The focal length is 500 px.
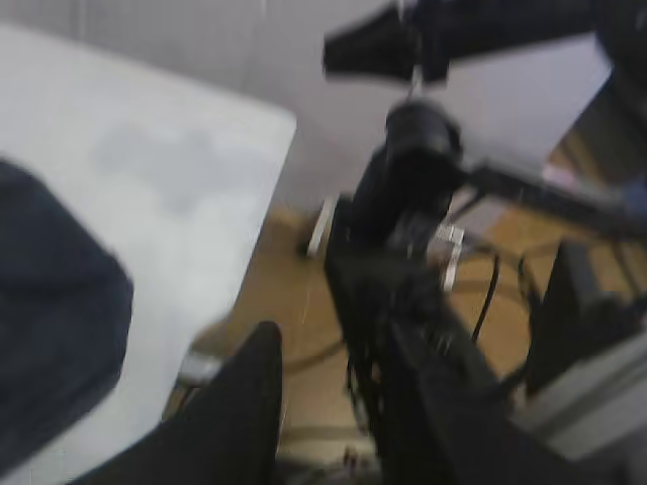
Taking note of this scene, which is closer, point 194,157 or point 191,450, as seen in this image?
point 191,450

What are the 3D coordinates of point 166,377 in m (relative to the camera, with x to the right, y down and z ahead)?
(-0.131, 0.126, 0.417)

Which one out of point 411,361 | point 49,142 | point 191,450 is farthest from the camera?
point 49,142

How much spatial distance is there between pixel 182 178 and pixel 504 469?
1.910 ft

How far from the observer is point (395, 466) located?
104 mm

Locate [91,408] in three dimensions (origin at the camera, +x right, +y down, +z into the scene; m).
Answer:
(-0.173, 0.136, 0.374)

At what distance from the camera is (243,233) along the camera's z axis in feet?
1.866

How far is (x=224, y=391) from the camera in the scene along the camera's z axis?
0.280 ft

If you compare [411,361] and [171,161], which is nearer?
[411,361]

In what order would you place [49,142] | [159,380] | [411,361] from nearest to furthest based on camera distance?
[411,361] < [159,380] < [49,142]

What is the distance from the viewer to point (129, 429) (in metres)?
0.377

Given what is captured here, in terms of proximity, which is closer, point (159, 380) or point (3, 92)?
point (159, 380)

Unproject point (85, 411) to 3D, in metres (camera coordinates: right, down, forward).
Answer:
(-0.175, 0.137, 0.370)

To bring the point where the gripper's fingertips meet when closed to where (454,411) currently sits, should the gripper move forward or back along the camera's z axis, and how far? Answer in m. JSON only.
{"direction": "back", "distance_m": 0.041}

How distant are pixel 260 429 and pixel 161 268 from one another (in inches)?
17.12

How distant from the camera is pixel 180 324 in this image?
1.497 feet

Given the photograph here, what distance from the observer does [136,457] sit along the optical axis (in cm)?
6.7

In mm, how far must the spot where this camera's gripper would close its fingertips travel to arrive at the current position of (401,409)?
27

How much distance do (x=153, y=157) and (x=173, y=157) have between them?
0.024m

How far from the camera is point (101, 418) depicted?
376mm

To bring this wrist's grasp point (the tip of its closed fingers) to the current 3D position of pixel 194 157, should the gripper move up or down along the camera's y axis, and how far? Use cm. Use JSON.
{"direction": "up", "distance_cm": 12.5}

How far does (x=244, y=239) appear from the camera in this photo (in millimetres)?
561

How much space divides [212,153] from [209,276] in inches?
8.52

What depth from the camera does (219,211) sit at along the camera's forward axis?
0.583m

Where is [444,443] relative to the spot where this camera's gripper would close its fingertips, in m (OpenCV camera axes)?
(0.014, -0.005, -0.050)

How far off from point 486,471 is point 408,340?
0.043 m

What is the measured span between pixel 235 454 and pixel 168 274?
1.471 feet
